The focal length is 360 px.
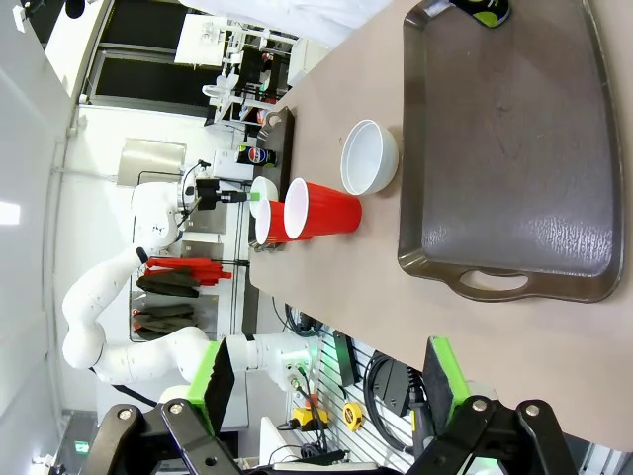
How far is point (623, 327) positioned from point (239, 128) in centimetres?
454.8

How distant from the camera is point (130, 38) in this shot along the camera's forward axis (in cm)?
363.5

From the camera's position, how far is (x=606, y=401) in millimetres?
209

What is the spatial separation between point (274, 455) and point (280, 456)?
0.021 metres

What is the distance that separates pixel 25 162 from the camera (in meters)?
2.421

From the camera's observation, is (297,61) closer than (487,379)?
No

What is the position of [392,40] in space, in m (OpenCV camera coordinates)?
(0.118, -0.342, 0.524)

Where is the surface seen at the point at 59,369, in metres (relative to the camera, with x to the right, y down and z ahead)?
(-3.098, 1.471, 3.277)

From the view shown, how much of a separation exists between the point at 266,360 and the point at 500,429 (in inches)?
39.26

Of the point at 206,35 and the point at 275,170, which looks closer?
the point at 275,170

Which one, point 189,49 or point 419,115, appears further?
point 189,49

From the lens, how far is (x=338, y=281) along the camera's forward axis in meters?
0.645

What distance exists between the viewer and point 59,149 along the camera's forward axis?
3.216 meters

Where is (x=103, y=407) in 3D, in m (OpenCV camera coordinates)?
(-2.650, 1.967, 3.494)

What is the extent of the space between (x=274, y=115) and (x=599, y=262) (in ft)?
3.041

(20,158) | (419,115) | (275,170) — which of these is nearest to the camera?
(419,115)

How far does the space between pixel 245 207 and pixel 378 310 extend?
4.211m

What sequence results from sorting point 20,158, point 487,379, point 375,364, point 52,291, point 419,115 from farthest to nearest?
1. point 52,291
2. point 20,158
3. point 375,364
4. point 419,115
5. point 487,379

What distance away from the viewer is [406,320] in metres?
0.468

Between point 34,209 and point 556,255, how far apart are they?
12.988 ft

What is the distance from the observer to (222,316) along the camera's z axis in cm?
444.9

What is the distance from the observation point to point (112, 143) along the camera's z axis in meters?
3.703

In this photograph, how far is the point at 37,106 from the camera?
7.903ft
